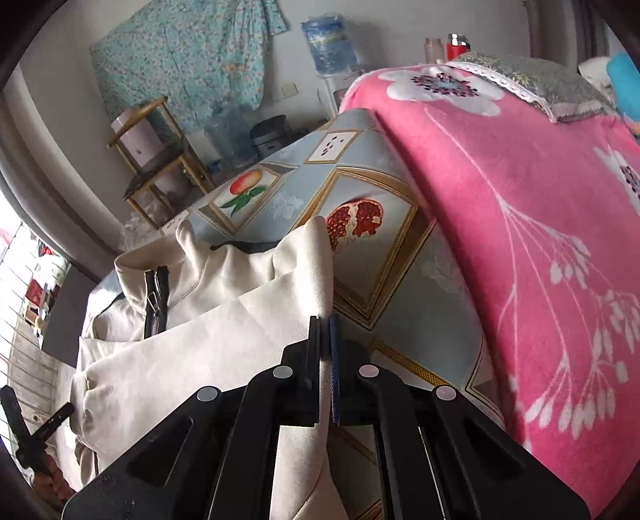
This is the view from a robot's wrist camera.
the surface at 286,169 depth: 34.4cm
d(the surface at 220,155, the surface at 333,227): 152.3cm
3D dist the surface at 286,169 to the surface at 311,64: 145.7cm
